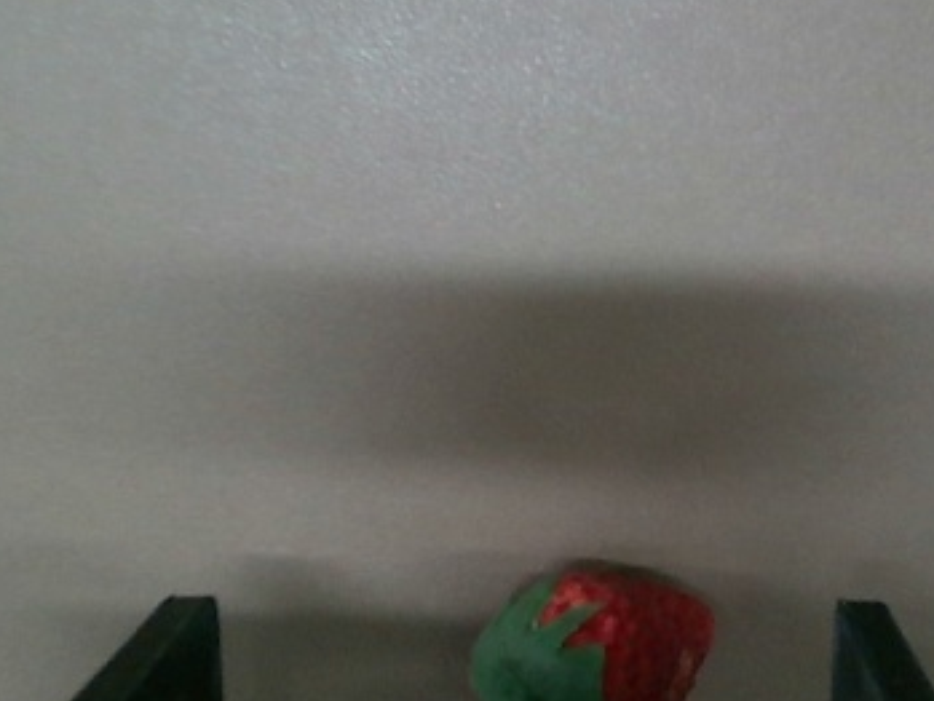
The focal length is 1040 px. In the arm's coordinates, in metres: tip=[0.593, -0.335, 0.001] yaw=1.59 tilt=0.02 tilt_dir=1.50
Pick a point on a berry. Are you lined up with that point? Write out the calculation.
Berry: at (592, 675)
Going straight down, the gripper lands at: (529, 623)
Error right in the image: about 0.010 m
Error up in the image: about 0.001 m
Image right, in the arm's axes = (cos(yaw), sin(yaw)) = (cos(1.59), sin(1.59)) = (-0.019, 1.000)
Image up, in the arm's axes = (-sin(yaw), cos(yaw)) = (-1.000, -0.019)
Move = error right * image right + error up * image up = 0.010 * (-0.019, 1.000) + 0.001 * (-1.000, -0.019) = (-0.001, 0.010) m
Goal = tip + move = (0.593, -0.335) + (-0.001, 0.010) = (0.592, -0.325) m
Length of the move = sqrt((-0.001)^2 + 0.010^2) = 0.010 m
Lined up (within 0.02 m)? 0.010 < 0.02, so yes
